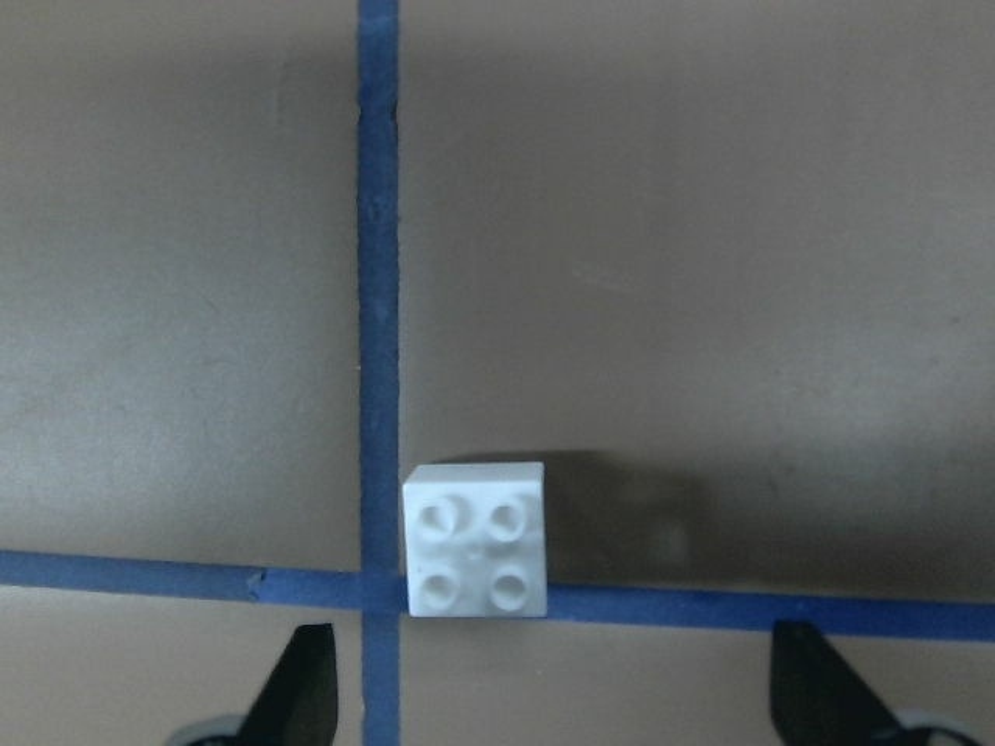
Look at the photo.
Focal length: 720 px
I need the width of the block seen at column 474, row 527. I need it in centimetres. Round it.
3
